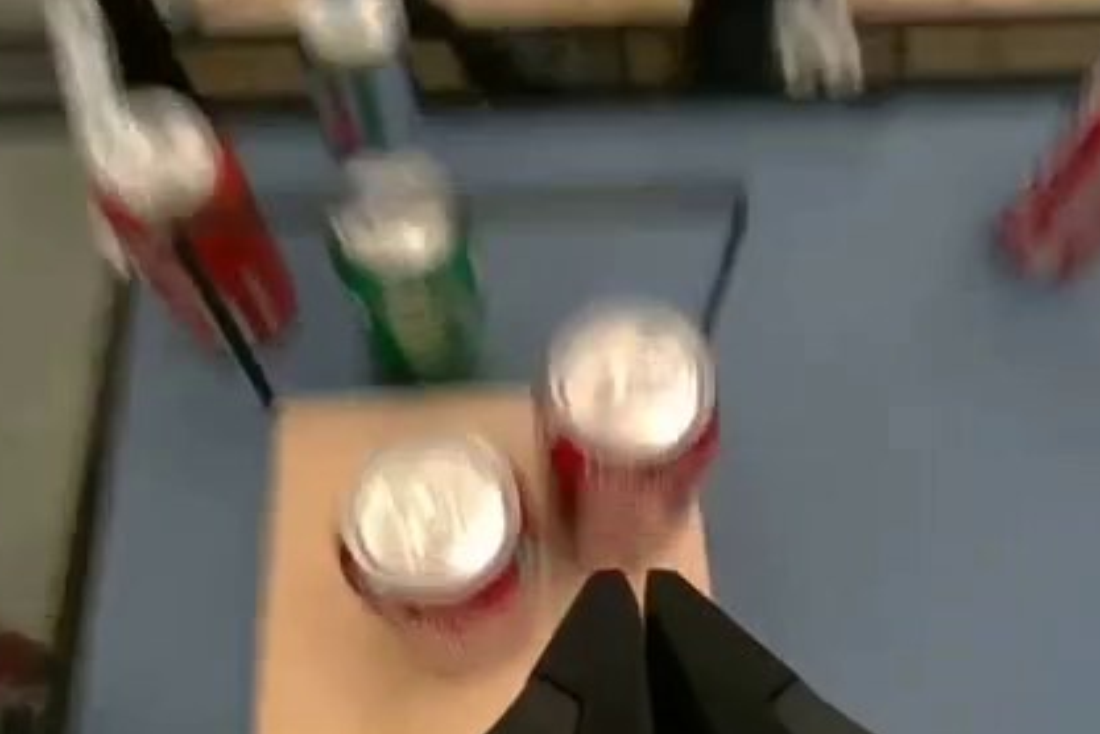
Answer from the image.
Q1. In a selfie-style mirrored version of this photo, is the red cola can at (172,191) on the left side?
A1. no

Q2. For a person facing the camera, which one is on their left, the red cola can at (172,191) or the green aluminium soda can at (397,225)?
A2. the green aluminium soda can

